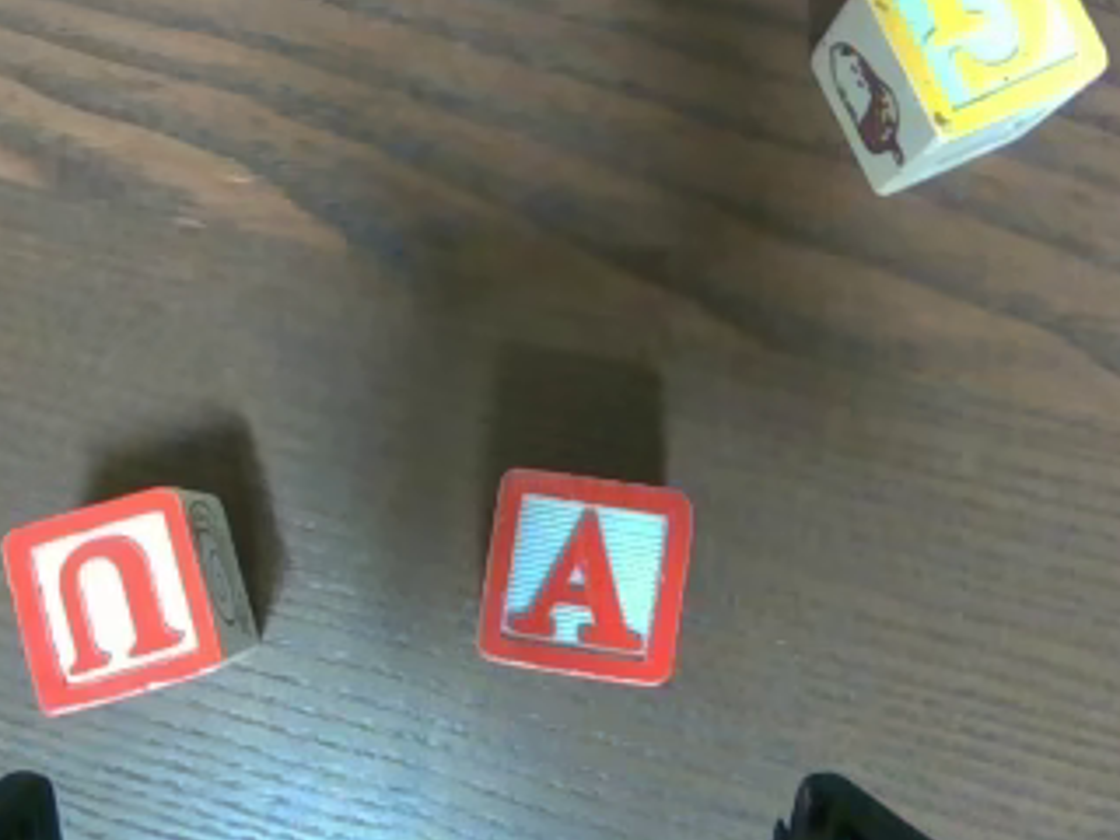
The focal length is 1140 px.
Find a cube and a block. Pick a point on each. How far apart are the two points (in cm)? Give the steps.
Cube: at (134, 614), depth ≈ 17.9 cm
Block: at (957, 50), depth ≈ 17.9 cm
Offset in the image plane ≈ 15.8 cm
Depth offset = 17.9 - 17.9 = 0.0 cm
Distance = √(offset in the image plane² + depth offset²) = √(15.8² + 0.0²) = 15.8 cm
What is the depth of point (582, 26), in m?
0.215
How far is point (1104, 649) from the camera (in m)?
0.198
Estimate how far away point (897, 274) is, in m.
0.206
